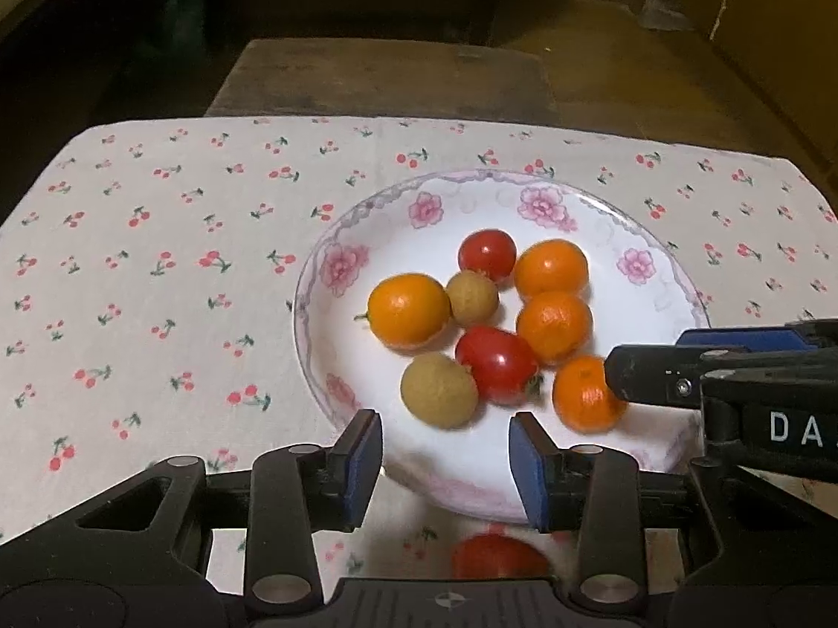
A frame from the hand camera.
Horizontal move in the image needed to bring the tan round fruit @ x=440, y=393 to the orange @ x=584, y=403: right.
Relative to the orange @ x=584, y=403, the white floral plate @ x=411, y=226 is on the left in the image.
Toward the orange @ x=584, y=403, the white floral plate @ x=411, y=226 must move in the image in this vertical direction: down.
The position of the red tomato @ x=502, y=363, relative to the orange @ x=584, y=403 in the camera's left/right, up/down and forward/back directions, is 3.4 cm to the left, 1.6 cm up and 0.6 cm forward.
